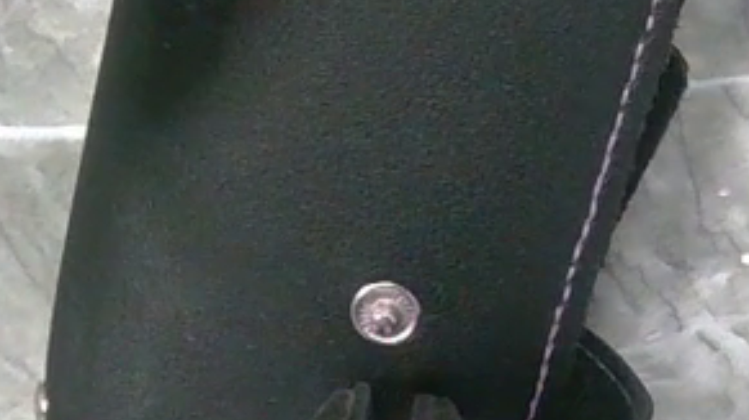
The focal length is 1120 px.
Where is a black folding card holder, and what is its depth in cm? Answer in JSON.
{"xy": [392, 70], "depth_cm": 13.6}
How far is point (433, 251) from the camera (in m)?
0.142
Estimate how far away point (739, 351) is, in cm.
16.5
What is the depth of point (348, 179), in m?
0.142
